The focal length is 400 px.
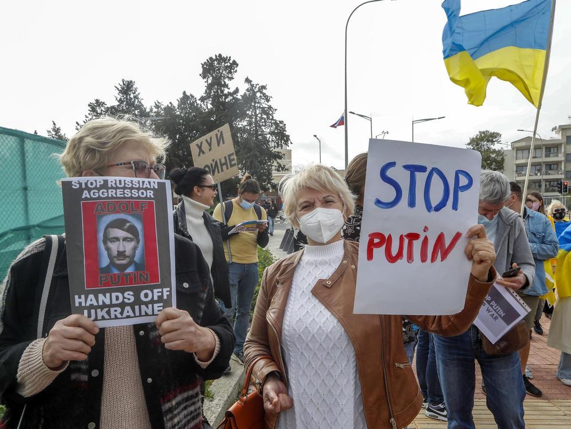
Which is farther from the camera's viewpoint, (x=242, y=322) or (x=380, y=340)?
(x=242, y=322)

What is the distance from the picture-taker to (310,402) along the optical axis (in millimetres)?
1692

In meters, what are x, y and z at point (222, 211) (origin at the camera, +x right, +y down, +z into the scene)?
(-0.83, -0.04, 5.32)

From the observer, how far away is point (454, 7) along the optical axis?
10.8ft

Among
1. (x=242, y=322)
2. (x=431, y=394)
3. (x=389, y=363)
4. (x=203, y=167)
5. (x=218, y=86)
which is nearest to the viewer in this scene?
(x=389, y=363)

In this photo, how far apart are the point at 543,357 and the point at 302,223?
190 inches

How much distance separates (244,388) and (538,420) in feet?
10.2

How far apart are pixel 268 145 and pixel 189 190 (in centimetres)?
4502

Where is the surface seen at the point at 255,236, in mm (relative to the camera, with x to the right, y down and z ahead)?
(-364, 270, 4983)

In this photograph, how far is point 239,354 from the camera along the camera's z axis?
4640 millimetres

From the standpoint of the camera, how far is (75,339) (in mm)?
1104

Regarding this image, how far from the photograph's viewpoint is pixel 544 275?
4.42 metres

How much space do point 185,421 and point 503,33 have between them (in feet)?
11.2

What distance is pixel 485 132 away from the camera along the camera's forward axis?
51708 mm

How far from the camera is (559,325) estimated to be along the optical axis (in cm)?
444

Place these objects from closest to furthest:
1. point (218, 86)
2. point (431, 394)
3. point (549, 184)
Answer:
point (431, 394) → point (218, 86) → point (549, 184)

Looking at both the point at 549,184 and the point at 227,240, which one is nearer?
the point at 227,240

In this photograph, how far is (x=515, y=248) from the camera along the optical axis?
2.78 meters

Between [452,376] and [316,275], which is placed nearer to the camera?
[316,275]

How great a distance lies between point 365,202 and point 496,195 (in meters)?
1.71

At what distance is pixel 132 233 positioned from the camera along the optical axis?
3.83 ft

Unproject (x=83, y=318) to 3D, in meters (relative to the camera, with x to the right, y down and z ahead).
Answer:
(-0.54, 0.28, 1.09)

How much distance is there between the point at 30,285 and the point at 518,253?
2.84 metres
